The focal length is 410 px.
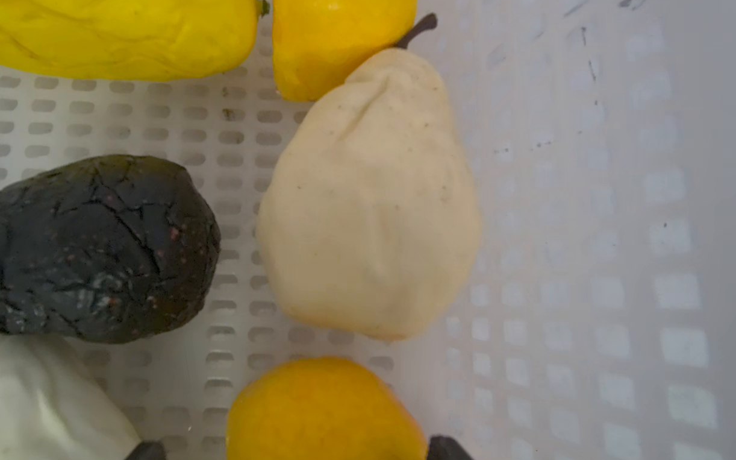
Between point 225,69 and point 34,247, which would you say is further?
point 225,69

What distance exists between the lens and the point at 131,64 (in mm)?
137

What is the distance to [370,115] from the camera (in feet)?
0.359

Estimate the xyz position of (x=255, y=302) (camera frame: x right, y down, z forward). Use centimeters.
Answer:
(-4.6, 2.8, 15.9)

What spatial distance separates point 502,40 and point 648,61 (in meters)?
0.049

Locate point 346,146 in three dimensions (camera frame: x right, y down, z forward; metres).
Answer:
(-0.006, -0.020, 0.105)

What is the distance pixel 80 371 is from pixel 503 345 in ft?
0.444

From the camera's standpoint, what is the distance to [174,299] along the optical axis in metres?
0.110

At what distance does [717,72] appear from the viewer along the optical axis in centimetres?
9.2

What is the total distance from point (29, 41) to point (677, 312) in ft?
0.642

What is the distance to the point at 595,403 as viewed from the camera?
4.30 inches

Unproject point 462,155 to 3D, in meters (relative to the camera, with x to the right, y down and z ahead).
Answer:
(0.026, -0.020, 0.124)

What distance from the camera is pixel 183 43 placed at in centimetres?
13.4

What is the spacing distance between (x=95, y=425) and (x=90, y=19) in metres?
0.122

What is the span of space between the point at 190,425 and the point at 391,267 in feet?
0.340

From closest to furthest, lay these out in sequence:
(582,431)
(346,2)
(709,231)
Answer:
(709,231) < (582,431) < (346,2)

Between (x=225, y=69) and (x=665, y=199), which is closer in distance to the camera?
(x=665, y=199)

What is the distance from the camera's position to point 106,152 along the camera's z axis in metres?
0.153

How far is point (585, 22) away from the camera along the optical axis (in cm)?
11.6

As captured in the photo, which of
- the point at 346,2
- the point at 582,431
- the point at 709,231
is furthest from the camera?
the point at 346,2

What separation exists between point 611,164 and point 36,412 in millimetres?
163

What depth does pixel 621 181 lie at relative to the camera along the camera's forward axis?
0.107 m
